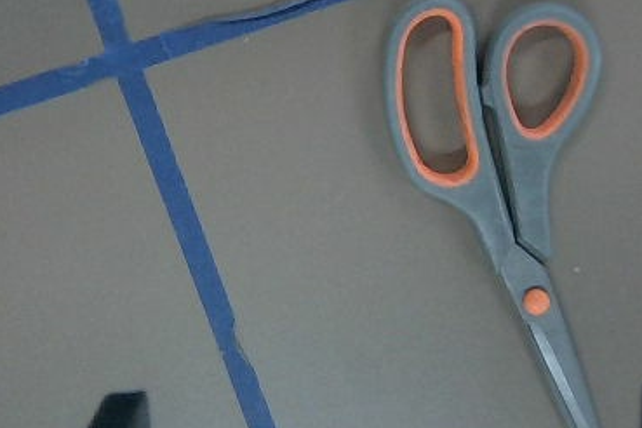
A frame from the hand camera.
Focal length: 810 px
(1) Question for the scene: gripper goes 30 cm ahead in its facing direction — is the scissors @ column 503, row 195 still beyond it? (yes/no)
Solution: No.
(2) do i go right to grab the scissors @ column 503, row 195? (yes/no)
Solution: Yes.
